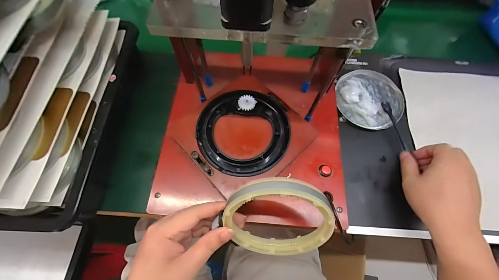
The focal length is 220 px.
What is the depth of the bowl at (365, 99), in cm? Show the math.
Opposite edges: (335, 101), (404, 101)
Real size ≈ 13.6 cm
Size in pixels = 404 - 335 = 69 px
Distance from the camera = focal length * real size / size in pixels = 220 * 13.6 / 69 = 43.4 cm
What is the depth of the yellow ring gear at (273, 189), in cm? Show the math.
Opposite edges: (220, 213), (335, 227)
Real size ≈ 13.1 cm
Size in pixels = sqrt((335 - 220)^2 + (227 - 213)^2) = 116 px
Distance from the camera = focal length * real size / size in pixels = 220 * 13.1 / 116 = 24.8 cm
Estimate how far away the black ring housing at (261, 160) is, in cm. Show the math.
Opposite edges: (195, 133), (290, 133)
Real size ≈ 13.8 cm
Size in pixels = 290 - 195 = 95 px
Distance from the camera = focal length * real size / size in pixels = 220 * 13.8 / 95 = 32.0 cm
